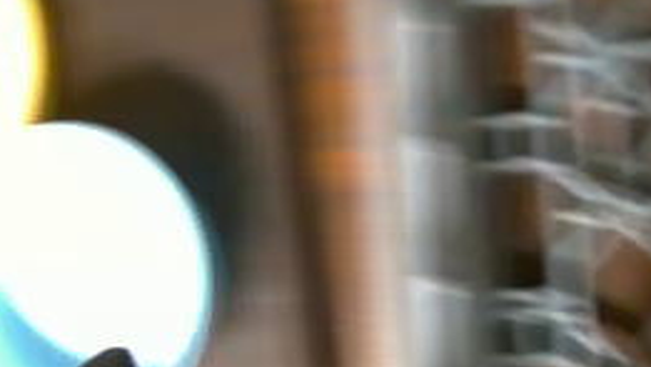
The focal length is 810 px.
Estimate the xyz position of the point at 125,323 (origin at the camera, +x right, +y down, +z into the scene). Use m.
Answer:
(-0.078, 0.055, 0.334)

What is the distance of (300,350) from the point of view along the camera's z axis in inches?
12.46

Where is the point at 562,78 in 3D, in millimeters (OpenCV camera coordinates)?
(82, -36, 274)

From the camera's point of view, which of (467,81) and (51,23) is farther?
(51,23)

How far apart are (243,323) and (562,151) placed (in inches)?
5.52

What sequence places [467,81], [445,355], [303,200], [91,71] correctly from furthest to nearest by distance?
1. [91,71]
2. [303,200]
3. [467,81]
4. [445,355]

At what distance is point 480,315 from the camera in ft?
0.90

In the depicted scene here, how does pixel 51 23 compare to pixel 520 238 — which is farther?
pixel 51 23

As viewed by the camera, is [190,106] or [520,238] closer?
[520,238]

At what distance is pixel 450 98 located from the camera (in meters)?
0.27

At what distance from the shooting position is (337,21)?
31.6cm

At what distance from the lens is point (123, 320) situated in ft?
1.10

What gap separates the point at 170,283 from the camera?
0.33m

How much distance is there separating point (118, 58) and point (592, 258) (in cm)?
21.0

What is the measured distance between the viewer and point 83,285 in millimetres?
339

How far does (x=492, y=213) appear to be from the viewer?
0.924 ft

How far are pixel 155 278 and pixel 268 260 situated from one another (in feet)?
0.15

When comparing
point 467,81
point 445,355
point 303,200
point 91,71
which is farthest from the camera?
point 91,71

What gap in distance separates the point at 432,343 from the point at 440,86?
82mm

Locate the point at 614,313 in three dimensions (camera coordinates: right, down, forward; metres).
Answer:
(0.098, 0.043, 0.269)

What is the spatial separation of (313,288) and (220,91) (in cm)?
8.8

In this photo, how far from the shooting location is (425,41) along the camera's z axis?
0.861 ft

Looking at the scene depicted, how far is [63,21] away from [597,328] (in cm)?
25.4
